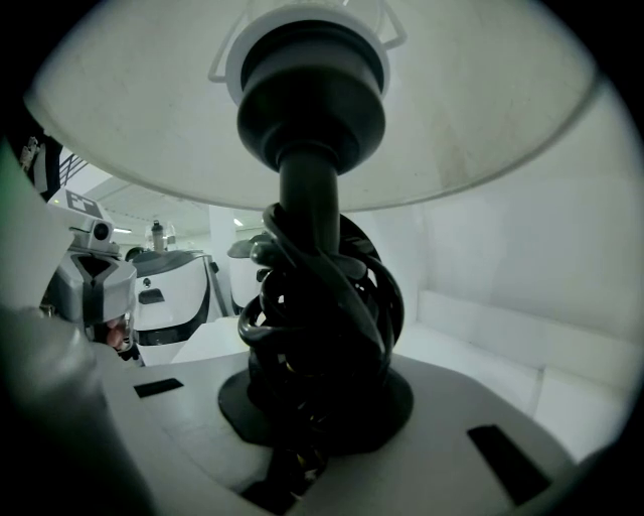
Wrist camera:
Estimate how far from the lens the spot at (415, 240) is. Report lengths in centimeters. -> 30.0 cm.
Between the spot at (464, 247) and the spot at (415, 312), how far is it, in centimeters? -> 18.0 cm.
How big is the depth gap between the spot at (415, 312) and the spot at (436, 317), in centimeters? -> 4.5 cm.
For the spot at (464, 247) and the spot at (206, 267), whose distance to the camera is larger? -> The spot at (206, 267).
